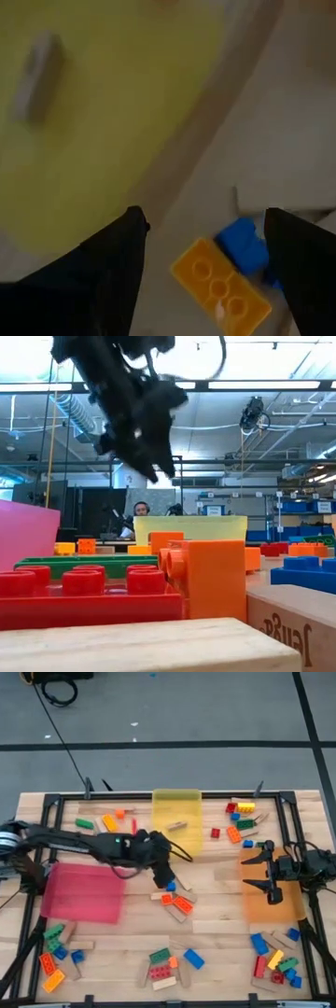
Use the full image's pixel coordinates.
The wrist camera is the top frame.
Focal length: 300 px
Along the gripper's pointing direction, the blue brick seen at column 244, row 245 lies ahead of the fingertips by 70 mm.
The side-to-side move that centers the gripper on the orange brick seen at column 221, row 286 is 16 mm right.
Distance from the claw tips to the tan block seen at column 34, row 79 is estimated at 194 mm.
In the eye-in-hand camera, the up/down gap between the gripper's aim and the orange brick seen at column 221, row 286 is 81 mm down.
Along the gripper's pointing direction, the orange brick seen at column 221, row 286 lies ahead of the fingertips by 61 mm.
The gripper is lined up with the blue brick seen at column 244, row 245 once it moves 30 mm right and 56 mm down.
